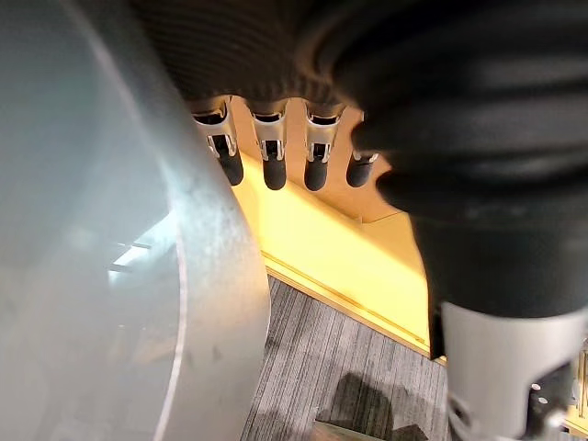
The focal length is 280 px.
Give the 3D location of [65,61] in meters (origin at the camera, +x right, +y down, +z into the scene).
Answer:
(-0.063, -0.045, 0.072)

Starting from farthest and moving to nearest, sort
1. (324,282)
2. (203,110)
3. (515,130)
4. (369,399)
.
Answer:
(369,399) → (324,282) → (203,110) → (515,130)

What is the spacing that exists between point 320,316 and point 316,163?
0.586m

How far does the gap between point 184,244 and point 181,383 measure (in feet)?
0.101

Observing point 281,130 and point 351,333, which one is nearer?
point 281,130

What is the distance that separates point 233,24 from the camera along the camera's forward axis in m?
0.061

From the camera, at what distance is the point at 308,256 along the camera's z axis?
0.486 m

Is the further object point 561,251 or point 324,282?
point 324,282

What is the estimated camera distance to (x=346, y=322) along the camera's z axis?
2.358ft

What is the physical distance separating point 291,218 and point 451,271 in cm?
42.7

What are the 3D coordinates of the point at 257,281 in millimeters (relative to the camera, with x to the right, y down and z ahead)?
(-14, 16, 85)

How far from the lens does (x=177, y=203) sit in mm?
62

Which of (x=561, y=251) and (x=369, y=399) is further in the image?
(x=369, y=399)

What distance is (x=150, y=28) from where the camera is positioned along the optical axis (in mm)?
63

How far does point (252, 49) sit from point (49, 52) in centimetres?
5.5

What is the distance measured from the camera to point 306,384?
62.9cm

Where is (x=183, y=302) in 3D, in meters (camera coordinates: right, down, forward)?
(-0.026, 0.016, 0.061)

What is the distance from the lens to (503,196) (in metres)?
0.051

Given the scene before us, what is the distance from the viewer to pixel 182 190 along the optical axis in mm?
63

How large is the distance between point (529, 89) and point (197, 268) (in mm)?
72

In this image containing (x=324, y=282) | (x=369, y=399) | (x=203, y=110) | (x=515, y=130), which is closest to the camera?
(x=515, y=130)

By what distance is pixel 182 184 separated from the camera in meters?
0.063

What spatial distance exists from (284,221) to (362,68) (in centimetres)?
42.5
